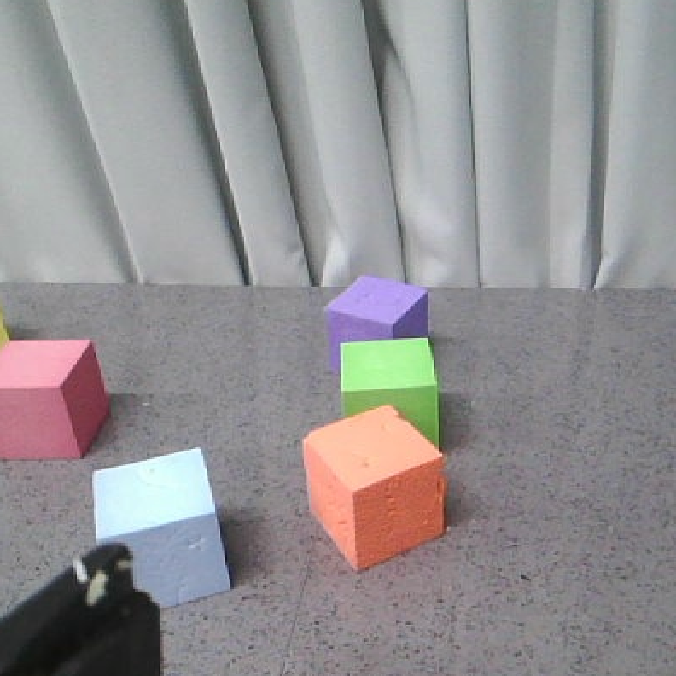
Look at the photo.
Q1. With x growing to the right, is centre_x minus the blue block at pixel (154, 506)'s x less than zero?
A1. no

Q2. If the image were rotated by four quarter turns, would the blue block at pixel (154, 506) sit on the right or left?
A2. left

